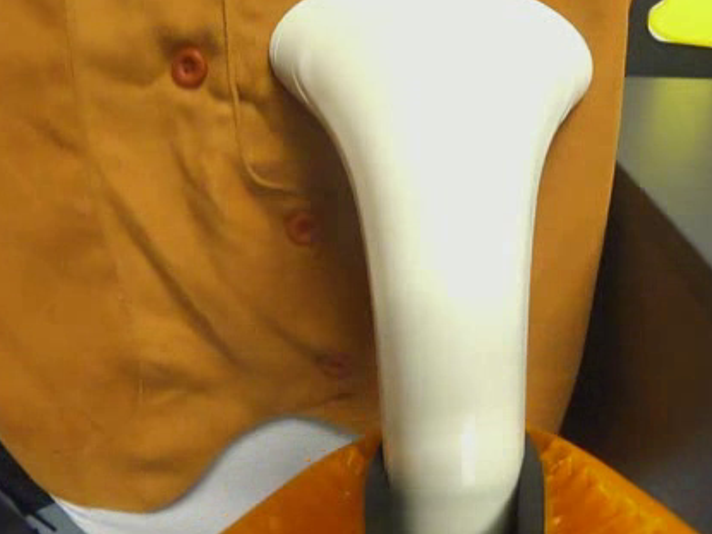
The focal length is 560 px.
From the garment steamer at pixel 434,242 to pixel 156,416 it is 21 cm.
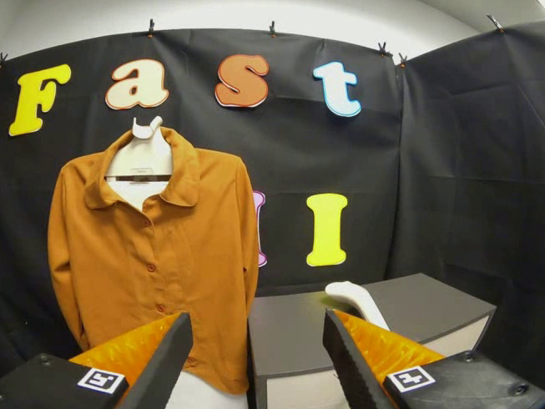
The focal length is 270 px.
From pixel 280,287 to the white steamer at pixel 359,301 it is 52 cm.
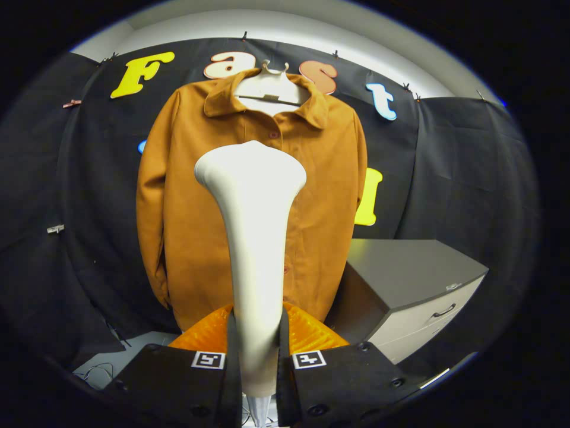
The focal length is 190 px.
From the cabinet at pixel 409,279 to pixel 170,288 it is 45 cm.
